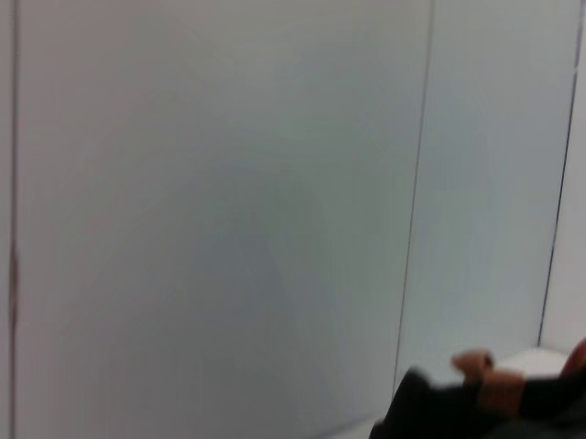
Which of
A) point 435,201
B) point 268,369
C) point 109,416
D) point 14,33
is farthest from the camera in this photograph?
point 435,201

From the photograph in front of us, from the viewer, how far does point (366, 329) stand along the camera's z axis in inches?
21.69

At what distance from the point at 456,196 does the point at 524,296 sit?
26.7cm

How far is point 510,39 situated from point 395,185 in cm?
25.4

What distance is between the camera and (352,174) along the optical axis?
49.4cm

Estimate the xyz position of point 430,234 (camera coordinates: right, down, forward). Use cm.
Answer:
(15.5, 1.4, 60.2)

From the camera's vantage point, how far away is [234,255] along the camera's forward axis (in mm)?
417

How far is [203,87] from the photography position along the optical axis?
375 mm

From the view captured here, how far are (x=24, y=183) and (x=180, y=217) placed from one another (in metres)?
0.102

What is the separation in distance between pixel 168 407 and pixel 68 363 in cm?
8.8

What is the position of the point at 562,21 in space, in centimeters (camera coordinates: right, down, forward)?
(35.9, -26.2, 73.3)

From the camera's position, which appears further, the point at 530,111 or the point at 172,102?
the point at 530,111

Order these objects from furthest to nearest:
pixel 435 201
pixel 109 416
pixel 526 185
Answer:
pixel 526 185
pixel 435 201
pixel 109 416

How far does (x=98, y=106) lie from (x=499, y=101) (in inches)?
19.24

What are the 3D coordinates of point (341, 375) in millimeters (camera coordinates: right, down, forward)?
(52, 147, 534)

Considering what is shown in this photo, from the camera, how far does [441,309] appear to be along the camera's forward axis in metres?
0.649

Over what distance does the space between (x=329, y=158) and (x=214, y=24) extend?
0.150m

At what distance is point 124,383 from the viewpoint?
372mm

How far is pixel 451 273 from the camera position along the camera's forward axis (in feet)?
2.131

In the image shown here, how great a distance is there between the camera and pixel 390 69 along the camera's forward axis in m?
0.507

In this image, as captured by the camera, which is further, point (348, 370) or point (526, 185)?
point (526, 185)

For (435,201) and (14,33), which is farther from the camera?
(435,201)

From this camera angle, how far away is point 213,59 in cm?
37.7
